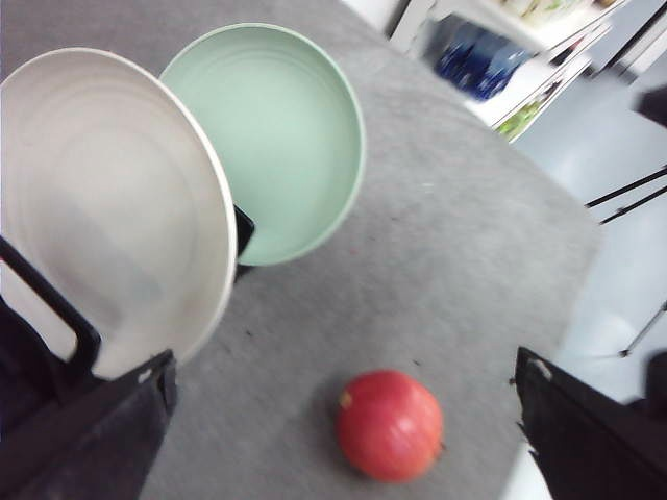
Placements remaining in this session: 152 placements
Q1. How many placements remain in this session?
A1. 152 placements

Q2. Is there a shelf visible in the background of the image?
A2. Yes, a white shelf is visible in the background.

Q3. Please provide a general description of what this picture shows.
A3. The picture shows a round red object resembling a fruit on a gray surface near a pale green dish and an off-white dish, with dark gripper parts at the edges and shelving in the background.

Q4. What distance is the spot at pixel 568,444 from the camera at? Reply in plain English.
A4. From the lens, the spot at pixel 568,444 is about 98 mm away.

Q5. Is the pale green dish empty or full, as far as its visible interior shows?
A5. It appears empty.

